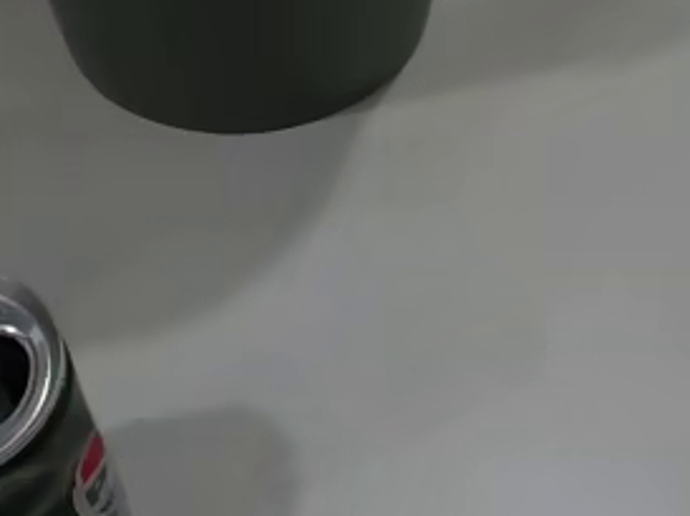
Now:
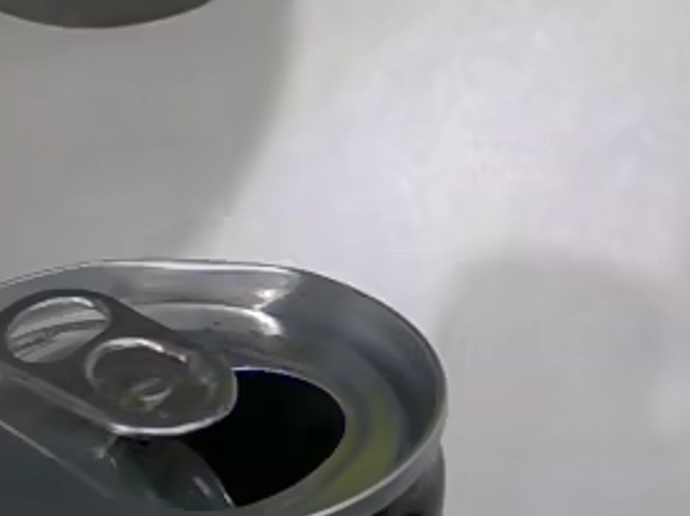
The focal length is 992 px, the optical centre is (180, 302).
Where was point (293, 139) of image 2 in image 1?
[330, 231]
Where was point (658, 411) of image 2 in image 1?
[606, 504]
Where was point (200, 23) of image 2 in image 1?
[277, 137]
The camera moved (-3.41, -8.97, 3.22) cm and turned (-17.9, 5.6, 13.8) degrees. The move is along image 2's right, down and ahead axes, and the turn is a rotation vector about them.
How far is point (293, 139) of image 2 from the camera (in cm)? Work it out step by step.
In image 1: (330, 231)
Lens distortion: small
With the camera's turn undone = (330, 231) rotated by (17.9, -5.6, -13.8) degrees = (178, -119)
Shift in y = -119 − 139 = -258 px
Pixels from centre = -119 − 302 = -421 px
Depth = (focal length × move down − pixels from centre × move ahead) ÷ shift = (992 × (-8.97) − (-421) × 3.22) ÷ (-258) = (-8898.24 − (-1355.62)) ÷ (-258) = -7542.62 ÷ (-258) = 29.2 cm
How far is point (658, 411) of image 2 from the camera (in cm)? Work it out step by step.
In image 1: (606, 504)
Lens distortion: small
With the camera's turn undone = (606, 504) rotated by (17.9, -5.6, -13.8) degrees = (494, 100)
Shift in y = 100 − 411 = -311 px
Pixels from centre = 100 − 302 = -202 px
Depth = (focal length × move down − pixels from centre × move ahead) ÷ shift = (992 × (-8.97) − (-202) × 3.22) ÷ (-311) = (-8898.24 − (-650.44)) ÷ (-311) = -8247.8 ÷ (-311) = 26.5 cm
